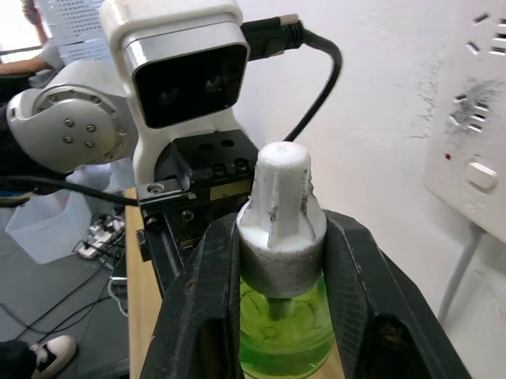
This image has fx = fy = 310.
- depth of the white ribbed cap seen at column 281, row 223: 8.1 cm
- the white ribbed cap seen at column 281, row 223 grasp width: 2.5 cm
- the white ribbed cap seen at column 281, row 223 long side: 4.4 cm
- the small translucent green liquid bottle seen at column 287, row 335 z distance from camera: 10.0 cm
